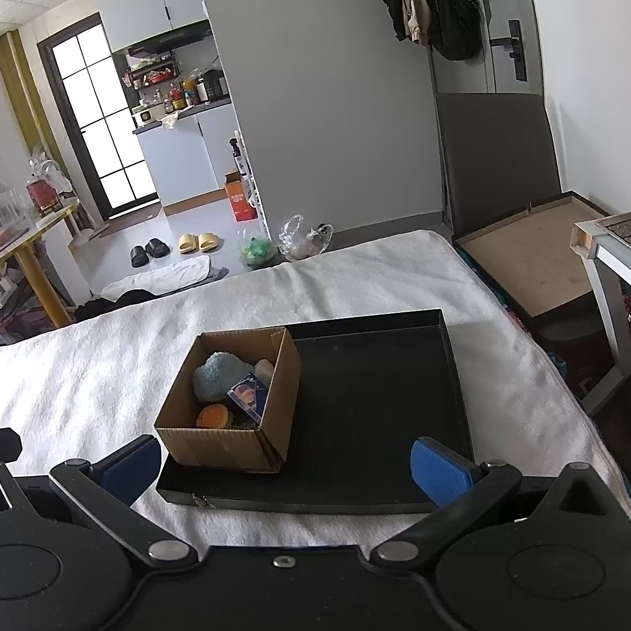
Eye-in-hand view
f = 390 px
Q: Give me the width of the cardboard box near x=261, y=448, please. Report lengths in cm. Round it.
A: 18
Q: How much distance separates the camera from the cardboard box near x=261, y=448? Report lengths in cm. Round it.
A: 44
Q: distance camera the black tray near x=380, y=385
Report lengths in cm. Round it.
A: 57
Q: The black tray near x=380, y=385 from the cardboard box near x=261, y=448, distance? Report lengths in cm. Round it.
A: 22
